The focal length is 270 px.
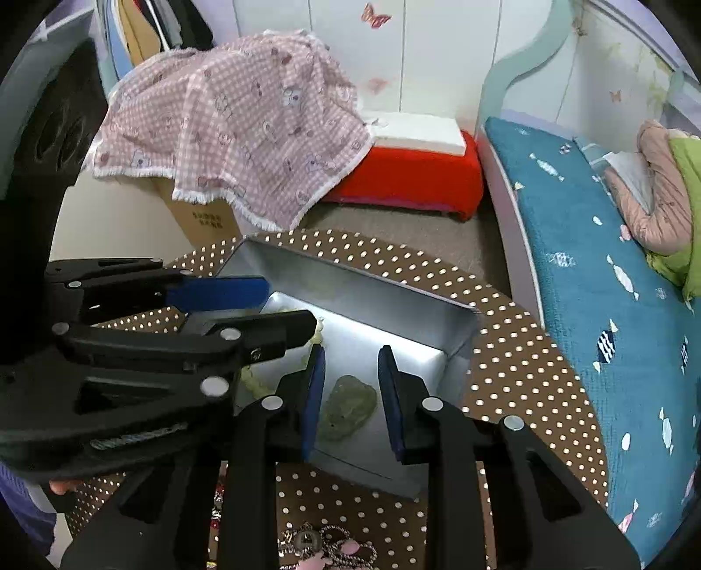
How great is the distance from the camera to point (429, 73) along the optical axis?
2.875ft

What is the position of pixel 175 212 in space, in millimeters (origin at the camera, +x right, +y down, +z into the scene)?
(-687, -290, 882)

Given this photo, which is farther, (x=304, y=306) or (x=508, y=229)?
(x=508, y=229)

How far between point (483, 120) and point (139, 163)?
140.9 cm

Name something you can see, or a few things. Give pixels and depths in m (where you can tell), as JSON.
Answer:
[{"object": "pink charm", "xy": [312, 563]}, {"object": "open metal tin", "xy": [351, 274], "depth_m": 0.139}, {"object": "green stone pendant", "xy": [348, 408], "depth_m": 0.154}]

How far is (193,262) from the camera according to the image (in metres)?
0.237

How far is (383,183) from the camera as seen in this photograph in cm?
106.0

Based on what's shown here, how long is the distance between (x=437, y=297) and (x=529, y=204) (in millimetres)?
762

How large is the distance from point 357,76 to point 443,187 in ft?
2.113

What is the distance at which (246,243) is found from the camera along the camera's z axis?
0.154 m

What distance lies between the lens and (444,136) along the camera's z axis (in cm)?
92.1

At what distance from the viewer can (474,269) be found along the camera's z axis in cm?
103.6

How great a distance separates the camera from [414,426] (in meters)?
0.070

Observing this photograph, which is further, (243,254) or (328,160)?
(328,160)

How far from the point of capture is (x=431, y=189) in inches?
41.23

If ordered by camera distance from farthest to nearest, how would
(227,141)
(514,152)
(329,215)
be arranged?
(329,215) > (514,152) > (227,141)

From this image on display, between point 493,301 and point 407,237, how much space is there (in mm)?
984

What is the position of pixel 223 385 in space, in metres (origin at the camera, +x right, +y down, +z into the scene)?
(-0.032, 0.025, 0.061)
